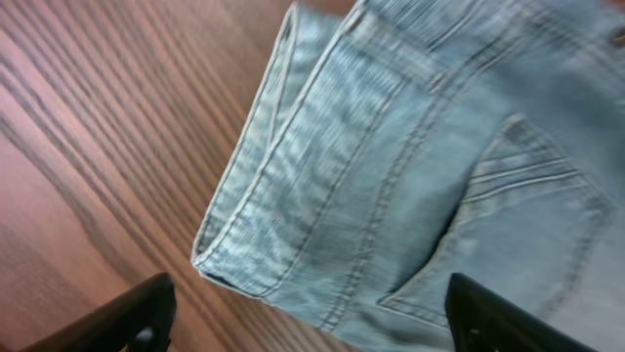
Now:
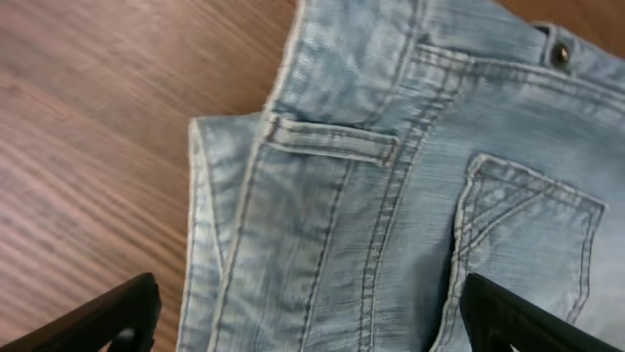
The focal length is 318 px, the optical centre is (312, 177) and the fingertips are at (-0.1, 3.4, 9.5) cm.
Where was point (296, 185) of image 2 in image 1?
[356, 79]
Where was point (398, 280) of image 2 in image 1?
[409, 207]
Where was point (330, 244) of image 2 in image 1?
[366, 143]
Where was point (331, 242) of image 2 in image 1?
[368, 141]
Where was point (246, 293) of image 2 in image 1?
[290, 154]
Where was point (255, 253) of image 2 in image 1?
[307, 125]
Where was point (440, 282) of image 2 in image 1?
[445, 220]
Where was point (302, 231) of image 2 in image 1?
[348, 121]
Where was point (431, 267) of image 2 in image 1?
[440, 205]
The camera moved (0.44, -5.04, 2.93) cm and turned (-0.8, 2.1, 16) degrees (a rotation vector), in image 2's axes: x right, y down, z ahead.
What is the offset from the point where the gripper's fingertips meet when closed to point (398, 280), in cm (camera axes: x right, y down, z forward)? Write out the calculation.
In image 1: (409, 207)
Lens distortion: small
Without the rotation = (409, 207) rotated by (0.8, -2.1, -16) degrees = (400, 176)
Parallax in y = 176 - 280 = -104 px
Pixels from centre = 176 - 177 = -1 px
Depth = (focal length * move down - pixels from centre * move ahead) / parallax = (318 * (-5.04) - (-1) * 2.93) / (-104) = (-1602.72 - (-2.93)) / (-104) = -1599.79 / (-104) = 15.4 cm
Right of the camera = (x - centre x) * depth / focal length = (398 - 312) * 15.4 / 318 = 4.2 cm
Down from the camera = (y - centre y) * depth / focal length = (280 - 177) * 15.4 / 318 = 5.0 cm
Offset = (right, down, depth) - fingertips = (4.2, 5.0, 15.4) - (-0.1, 3.4, 9.5) = (4.3, 1.6, 5.9) cm
Between the fingers? no
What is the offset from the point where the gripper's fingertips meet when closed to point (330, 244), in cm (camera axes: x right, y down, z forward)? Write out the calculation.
In image 1: (366, 143)
Lens distortion: small
Without the rotation = (366, 143) rotated by (0.8, -2.1, -16) degrees = (342, 127)
Parallax in y = 127 - 244 = -117 px
Pixels from centre = 127 - 177 = -50 px
Depth = (focal length * move down - pixels from centre * move ahead) / parallax = (318 * (-5.04) - (-50) * 2.93) / (-117) = (-1602.72 - (-146.5)) / (-117) = -1456.22 / (-117) = 12.4 cm
Right of the camera = (x - centre x) * depth / focal length = (330 - 312) * 12.4 / 318 = 0.7 cm
Down from the camera = (y - centre y) * depth / focal length = (244 - 177) * 12.4 / 318 = 2.6 cm
Offset = (right, down, depth) - fingertips = (0.7, 2.6, 12.4) - (-0.1, 3.4, 9.5) = (0.8, -0.8, 2.9) cm
Between the fingers? no
